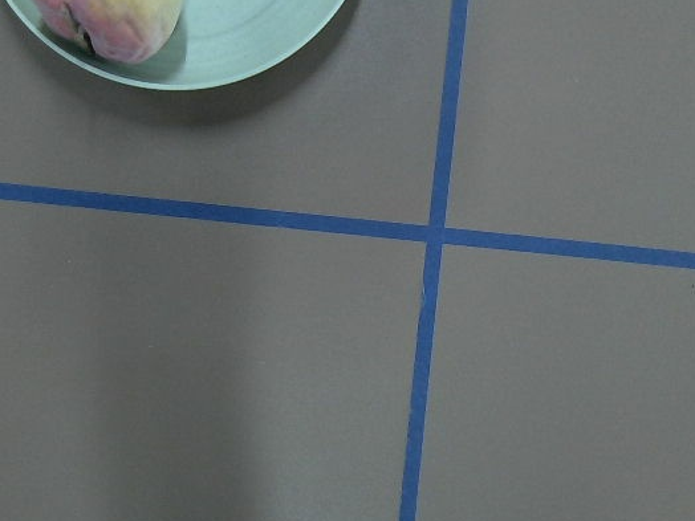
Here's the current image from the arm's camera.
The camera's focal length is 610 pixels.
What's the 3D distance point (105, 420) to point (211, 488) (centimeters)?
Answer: Approximately 7.8 cm.
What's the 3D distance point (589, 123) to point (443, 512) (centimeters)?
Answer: Approximately 26.1 cm.
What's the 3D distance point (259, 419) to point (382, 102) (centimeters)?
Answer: Approximately 21.1 cm.
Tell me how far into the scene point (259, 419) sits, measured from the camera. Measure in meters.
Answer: Approximately 0.378 m.
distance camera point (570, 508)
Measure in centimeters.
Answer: Approximately 39.6 cm.
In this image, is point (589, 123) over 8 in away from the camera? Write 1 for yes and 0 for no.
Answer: 1
